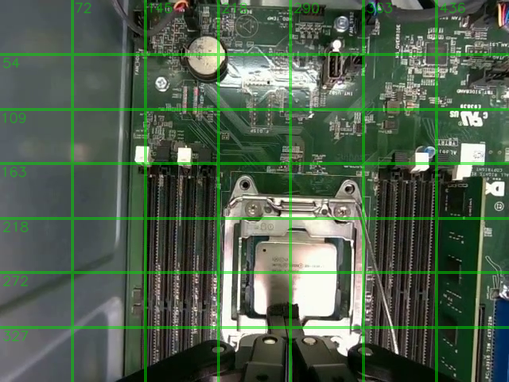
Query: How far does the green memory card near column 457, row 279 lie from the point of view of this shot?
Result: 14.9 cm
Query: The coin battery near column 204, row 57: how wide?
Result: 2.2 cm
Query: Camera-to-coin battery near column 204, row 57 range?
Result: 16.2 cm
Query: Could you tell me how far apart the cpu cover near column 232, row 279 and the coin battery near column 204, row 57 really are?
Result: 11.6 cm
